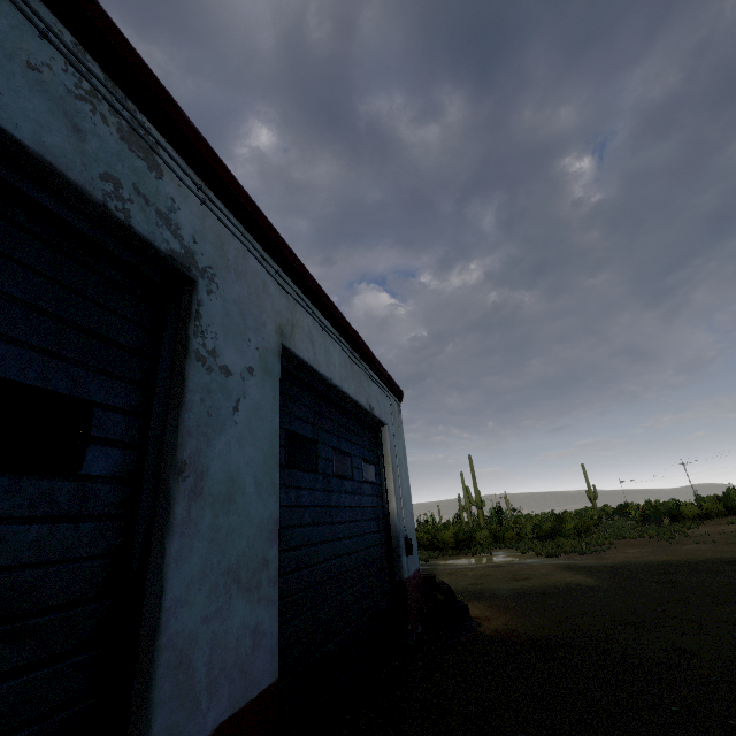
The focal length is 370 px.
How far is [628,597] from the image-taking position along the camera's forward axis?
7.88 meters

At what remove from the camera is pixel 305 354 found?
369 centimetres

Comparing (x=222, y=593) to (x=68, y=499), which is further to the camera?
(x=222, y=593)

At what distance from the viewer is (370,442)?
232 inches

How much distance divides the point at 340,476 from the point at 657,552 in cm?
1754

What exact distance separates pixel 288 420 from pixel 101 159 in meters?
2.30

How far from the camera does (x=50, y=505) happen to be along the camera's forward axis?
1466 mm

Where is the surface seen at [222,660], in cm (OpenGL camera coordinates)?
(-76, -154, -193)

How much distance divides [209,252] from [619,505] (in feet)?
198

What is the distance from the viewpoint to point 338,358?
15.3ft

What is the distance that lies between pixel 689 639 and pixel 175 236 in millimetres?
7812

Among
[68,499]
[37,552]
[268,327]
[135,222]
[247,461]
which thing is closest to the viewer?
[37,552]

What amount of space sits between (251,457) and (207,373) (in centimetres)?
66

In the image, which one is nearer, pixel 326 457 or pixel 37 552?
pixel 37 552

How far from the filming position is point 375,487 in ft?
18.6

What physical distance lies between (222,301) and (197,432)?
0.95 metres

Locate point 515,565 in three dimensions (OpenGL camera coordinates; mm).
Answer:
(6001, -8010, -14945)

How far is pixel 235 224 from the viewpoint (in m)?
2.85

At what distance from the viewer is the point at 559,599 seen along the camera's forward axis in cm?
805

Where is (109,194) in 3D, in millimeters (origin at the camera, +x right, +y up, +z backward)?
(-1276, 855, -1818)

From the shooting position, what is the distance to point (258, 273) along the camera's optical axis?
10.1 ft

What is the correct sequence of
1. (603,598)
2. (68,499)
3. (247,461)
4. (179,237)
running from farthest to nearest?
(603,598) > (247,461) > (179,237) > (68,499)

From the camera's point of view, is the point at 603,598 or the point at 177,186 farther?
the point at 603,598
